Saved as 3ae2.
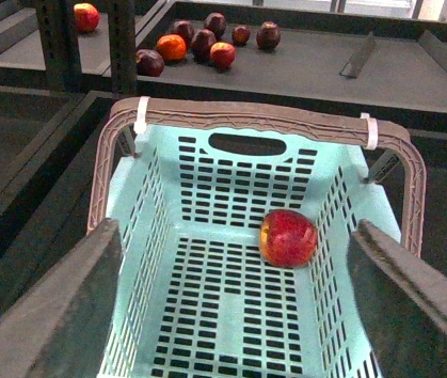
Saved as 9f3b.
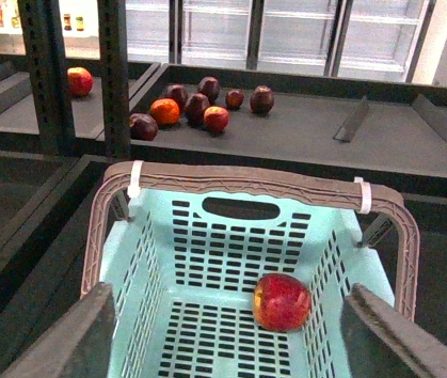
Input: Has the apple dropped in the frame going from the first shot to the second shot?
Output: yes
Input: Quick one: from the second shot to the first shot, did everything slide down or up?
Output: up
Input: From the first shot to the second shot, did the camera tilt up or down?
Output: up
